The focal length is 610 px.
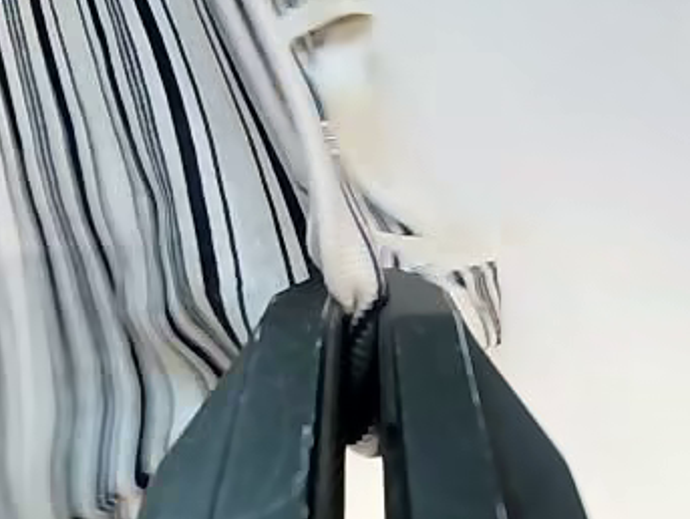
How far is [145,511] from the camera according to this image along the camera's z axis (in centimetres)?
6.0

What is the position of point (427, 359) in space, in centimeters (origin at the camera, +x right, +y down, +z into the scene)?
(0.9, 1.1, 7.0)

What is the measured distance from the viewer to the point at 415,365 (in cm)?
6.9

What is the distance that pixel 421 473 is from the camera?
0.059m

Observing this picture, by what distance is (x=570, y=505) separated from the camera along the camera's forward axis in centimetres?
5.7

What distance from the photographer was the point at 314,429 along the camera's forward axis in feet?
0.204

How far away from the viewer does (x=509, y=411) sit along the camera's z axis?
6.4 centimetres

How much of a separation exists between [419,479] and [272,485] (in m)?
0.014

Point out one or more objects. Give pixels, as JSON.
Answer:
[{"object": "cream collar", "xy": [320, 13]}]

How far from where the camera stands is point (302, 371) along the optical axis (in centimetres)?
6.9

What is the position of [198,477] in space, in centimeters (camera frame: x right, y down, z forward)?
(-1.4, 2.1, 6.1)

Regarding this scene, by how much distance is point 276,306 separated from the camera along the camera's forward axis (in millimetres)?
81
